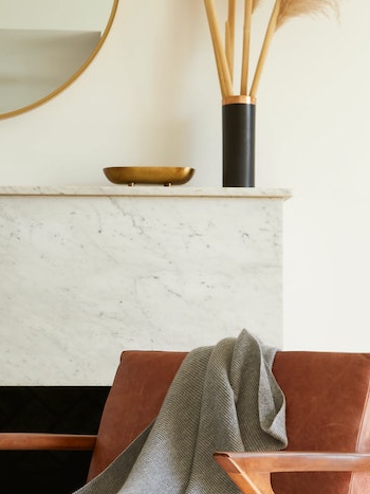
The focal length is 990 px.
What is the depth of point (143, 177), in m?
2.79
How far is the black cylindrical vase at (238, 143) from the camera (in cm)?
280.5
